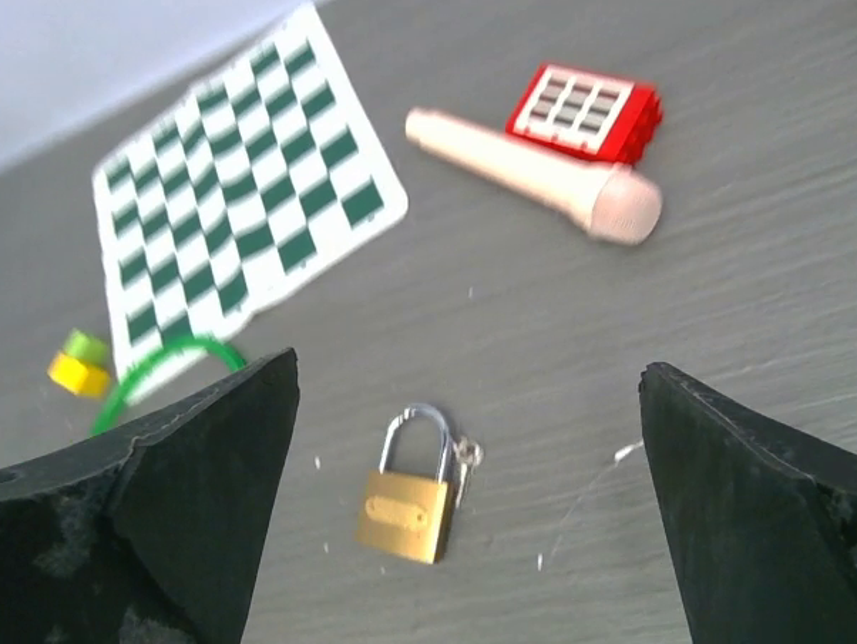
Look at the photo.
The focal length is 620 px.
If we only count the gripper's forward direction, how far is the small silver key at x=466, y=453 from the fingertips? 4.2 inches
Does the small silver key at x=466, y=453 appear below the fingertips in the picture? yes
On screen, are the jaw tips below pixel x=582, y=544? no
